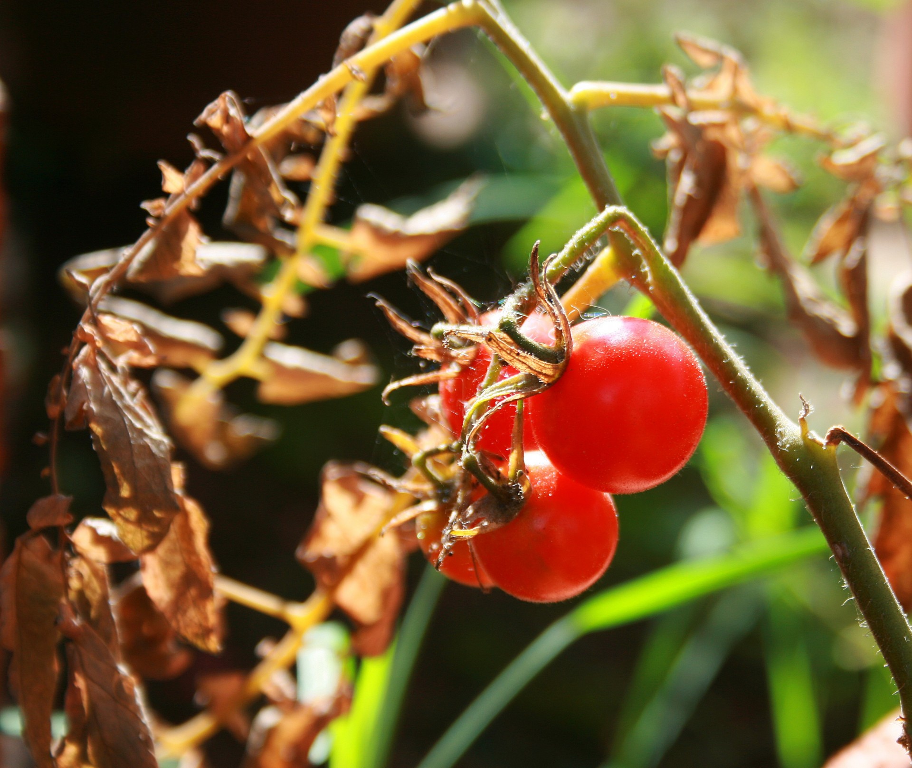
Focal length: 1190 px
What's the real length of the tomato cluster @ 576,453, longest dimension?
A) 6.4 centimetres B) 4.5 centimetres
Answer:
B
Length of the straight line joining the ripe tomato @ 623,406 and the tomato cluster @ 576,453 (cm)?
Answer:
0.9 centimetres.
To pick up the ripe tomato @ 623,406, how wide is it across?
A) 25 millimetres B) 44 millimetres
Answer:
A
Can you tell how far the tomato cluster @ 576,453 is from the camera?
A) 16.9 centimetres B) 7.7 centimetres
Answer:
A
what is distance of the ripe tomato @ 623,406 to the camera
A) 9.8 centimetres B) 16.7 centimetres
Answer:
B
